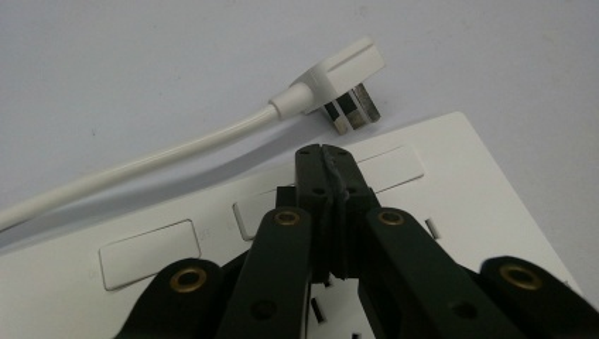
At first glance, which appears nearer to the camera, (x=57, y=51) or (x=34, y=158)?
(x=34, y=158)

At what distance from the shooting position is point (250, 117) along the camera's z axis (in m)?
0.126

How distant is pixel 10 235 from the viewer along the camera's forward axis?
0.118 metres

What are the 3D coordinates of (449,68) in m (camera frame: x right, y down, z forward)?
(0.087, -0.059, 0.176)

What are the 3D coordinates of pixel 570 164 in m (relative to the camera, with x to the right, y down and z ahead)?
(0.143, -0.003, 0.160)

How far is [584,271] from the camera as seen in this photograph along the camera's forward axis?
0.458ft

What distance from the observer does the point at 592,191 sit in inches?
6.13

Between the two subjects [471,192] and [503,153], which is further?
[503,153]

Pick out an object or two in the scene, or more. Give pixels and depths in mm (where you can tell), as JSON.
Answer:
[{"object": "flat white switches", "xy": [387, 168], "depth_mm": 119}, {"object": "white cable", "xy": [143, 168]}]

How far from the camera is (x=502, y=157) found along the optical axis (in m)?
0.157

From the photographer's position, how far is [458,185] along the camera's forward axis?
0.392 feet

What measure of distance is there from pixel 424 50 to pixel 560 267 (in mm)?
128

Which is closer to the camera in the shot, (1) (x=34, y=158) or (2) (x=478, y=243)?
(2) (x=478, y=243)

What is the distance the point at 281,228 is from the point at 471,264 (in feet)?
0.256

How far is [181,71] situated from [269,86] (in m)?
0.046

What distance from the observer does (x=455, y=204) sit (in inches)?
4.57

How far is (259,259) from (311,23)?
158 mm

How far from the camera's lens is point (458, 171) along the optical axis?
0.122 metres
